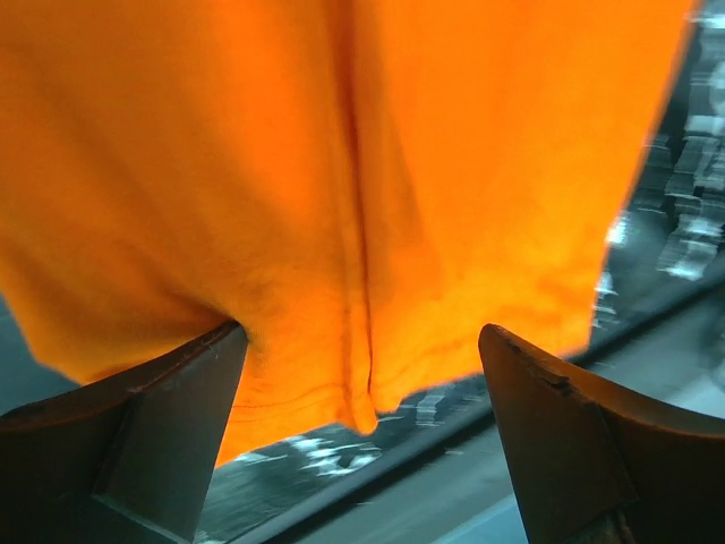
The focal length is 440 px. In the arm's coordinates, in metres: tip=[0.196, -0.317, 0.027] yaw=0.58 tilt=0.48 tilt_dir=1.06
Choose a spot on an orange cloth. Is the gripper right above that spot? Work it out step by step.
Orange cloth: pixel (360, 180)
Going straight down, the gripper lands at: (345, 312)
Error right in the picture ≈ 0.007 m
Error up in the picture ≈ 0.049 m
Picture right, in the arm's axes = (cos(yaw), sin(yaw)) = (cos(0.58), sin(0.58)) = (0.836, 0.548)
Picture up, in the arm's axes = (-sin(yaw), cos(yaw)) = (-0.548, 0.836)
Move = error right × picture right + error up × picture up = 0.007 × (0.836, 0.548) + 0.049 × (-0.548, 0.836) = (-0.021, 0.045) m
New position = tip + move = (0.196, -0.317) + (-0.021, 0.045) = (0.175, -0.272) m
Length of the move = √((-0.021)² + 0.045²) = 0.050 m
Lined up (within 0.02 m)? 0.050 ≥ 0.02, so no
